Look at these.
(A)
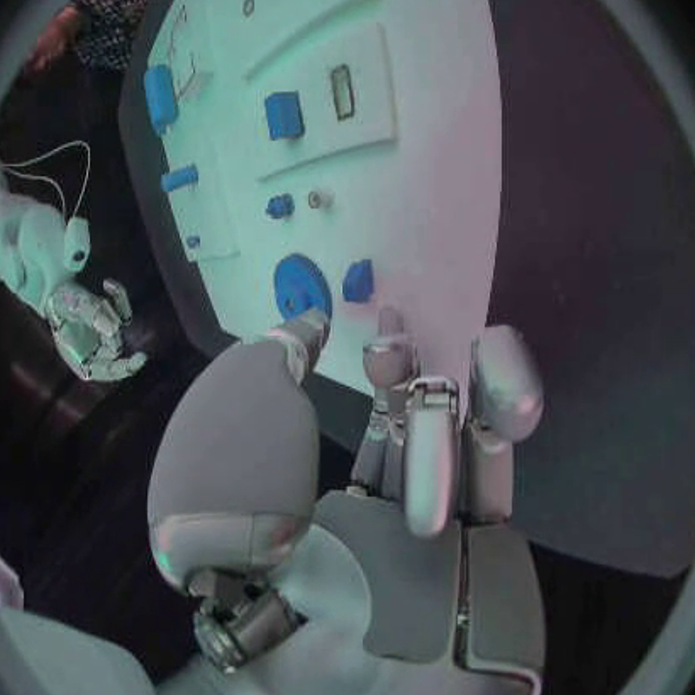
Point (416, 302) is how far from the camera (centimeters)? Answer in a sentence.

I'd say 14.2 cm.

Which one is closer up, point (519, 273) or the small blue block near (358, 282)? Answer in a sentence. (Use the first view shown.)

It's point (519, 273).

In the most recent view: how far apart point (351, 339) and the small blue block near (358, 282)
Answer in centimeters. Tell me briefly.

Straight line: 6.1 cm.

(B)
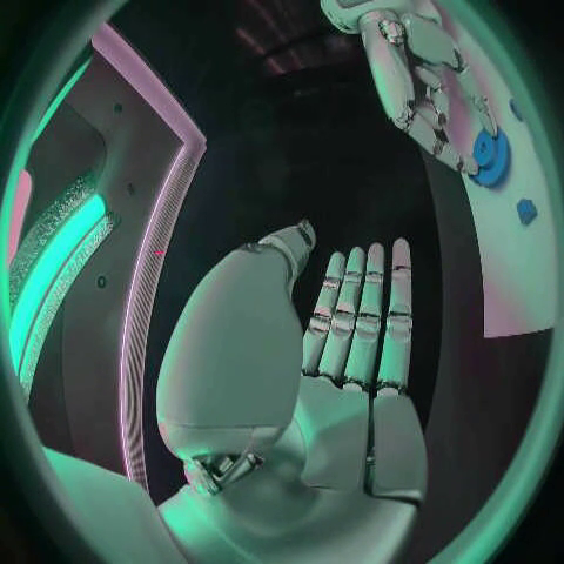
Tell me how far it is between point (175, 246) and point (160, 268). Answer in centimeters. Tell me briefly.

Roughly 23.8 cm in a straight line.

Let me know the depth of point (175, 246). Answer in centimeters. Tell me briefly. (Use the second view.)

Somewhere near 110.9 cm.

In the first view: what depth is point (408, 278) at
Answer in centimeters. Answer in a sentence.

It's about 13.7 cm away.

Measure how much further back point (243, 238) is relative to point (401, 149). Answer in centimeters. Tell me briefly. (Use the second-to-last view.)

10.8 cm more distance.

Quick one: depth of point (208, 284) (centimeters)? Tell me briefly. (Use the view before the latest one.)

About 32.1 cm.

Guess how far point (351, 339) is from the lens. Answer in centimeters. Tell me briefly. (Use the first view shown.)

19.3 cm.

